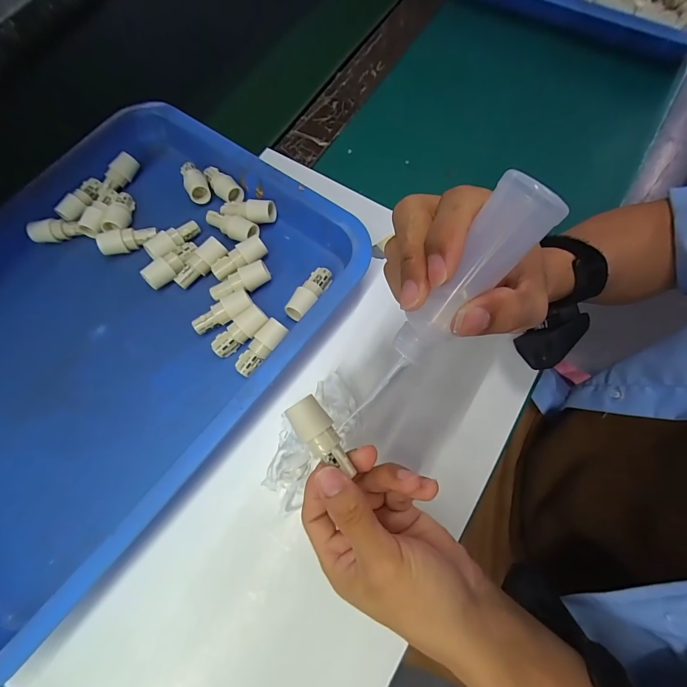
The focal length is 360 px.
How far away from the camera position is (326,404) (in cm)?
30.2

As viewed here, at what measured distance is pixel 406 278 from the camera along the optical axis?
0.170 meters

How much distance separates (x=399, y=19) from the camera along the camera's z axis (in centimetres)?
46.4

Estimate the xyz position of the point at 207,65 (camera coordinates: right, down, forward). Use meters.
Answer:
(-0.260, -0.531, 0.684)

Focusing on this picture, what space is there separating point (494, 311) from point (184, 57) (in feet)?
2.615

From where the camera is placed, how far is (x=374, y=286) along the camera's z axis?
0.351m

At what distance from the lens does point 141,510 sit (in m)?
0.256

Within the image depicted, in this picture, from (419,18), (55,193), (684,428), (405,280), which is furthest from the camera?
(419,18)

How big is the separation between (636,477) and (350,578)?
0.249m

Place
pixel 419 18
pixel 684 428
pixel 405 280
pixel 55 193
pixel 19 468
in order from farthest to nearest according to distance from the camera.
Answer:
pixel 419 18, pixel 55 193, pixel 19 468, pixel 684 428, pixel 405 280

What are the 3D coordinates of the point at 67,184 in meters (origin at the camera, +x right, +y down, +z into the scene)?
(-0.290, -0.168, 0.378)

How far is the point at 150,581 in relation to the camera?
275 mm

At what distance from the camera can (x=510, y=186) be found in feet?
0.484

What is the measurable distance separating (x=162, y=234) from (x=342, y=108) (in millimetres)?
255

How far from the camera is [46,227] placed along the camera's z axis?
0.362m

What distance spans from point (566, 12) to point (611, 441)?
0.480 meters

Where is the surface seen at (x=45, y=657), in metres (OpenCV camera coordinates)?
(-0.217, 0.229, 0.262)

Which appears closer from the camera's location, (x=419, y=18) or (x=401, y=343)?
(x=401, y=343)

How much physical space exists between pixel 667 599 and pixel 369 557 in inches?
6.70

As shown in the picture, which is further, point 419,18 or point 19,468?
point 419,18

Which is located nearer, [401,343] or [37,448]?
[401,343]

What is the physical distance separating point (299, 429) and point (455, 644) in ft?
0.430

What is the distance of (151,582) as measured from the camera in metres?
0.275
